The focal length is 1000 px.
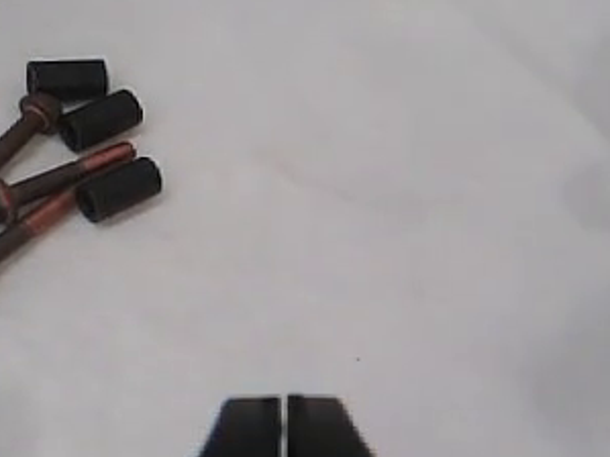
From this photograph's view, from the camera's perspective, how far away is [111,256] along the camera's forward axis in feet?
1.316

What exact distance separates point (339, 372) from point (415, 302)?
51 millimetres

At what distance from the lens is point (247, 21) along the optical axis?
0.494 m

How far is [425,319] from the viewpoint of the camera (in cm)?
43.0

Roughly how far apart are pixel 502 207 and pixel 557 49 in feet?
0.408

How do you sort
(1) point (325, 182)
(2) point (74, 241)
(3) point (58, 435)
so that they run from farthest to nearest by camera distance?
(1) point (325, 182) → (2) point (74, 241) → (3) point (58, 435)

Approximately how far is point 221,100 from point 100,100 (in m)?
0.060

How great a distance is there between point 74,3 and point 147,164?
0.104 metres

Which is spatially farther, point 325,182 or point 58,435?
point 325,182

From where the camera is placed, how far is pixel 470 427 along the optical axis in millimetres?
409

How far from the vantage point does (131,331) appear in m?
0.386

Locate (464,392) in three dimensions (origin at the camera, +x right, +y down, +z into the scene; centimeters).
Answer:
(6.5, 6.7, 41.6)

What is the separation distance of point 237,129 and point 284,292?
0.278 ft

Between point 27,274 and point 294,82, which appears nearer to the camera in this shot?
point 27,274

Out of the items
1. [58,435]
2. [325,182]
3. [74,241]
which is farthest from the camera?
[325,182]

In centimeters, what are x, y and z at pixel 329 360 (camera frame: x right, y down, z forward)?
(1.0, 5.3, 40.5)

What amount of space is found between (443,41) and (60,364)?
0.892ft

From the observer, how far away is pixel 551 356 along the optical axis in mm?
439

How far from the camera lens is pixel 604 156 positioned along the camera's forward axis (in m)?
0.519

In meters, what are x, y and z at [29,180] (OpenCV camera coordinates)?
(-0.109, -0.019, 0.396)

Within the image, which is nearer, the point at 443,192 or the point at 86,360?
the point at 86,360

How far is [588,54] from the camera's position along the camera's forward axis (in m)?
0.561

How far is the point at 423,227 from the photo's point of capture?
18.00 inches
